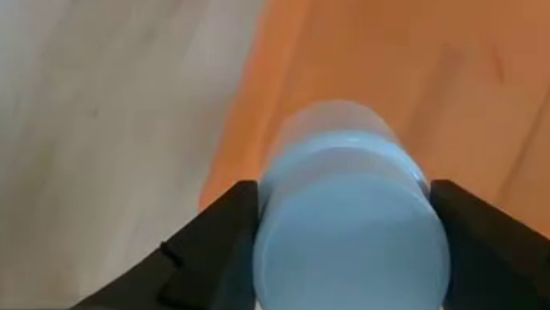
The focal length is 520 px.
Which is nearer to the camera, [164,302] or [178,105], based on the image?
[164,302]

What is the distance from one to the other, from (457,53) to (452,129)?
0.029 meters

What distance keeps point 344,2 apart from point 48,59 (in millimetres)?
112

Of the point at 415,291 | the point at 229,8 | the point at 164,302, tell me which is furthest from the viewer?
the point at 229,8

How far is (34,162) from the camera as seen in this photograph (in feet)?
0.663

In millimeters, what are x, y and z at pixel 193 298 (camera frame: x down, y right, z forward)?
(17, -10, 65)

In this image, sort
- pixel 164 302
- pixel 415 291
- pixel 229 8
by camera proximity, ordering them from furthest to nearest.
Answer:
pixel 229 8 > pixel 415 291 > pixel 164 302

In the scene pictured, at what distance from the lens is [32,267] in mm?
210

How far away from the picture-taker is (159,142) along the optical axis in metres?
0.199

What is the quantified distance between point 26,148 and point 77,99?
1.09 inches

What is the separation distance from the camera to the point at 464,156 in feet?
0.639

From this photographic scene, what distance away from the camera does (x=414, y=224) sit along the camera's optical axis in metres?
0.087

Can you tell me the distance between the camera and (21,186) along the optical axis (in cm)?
20.4

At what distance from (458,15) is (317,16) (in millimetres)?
53

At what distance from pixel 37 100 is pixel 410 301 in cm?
16.2

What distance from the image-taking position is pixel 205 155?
19.9cm

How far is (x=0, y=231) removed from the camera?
0.681ft

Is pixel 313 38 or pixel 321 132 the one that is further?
pixel 313 38

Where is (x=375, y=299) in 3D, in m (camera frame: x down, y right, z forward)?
(0.025, 0.017, 0.090)

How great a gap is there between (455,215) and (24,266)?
181mm

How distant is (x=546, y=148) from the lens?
193 mm

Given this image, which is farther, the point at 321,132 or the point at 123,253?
the point at 123,253

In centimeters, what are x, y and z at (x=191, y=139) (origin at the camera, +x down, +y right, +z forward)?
(-0.6, -3.1, 19.8)
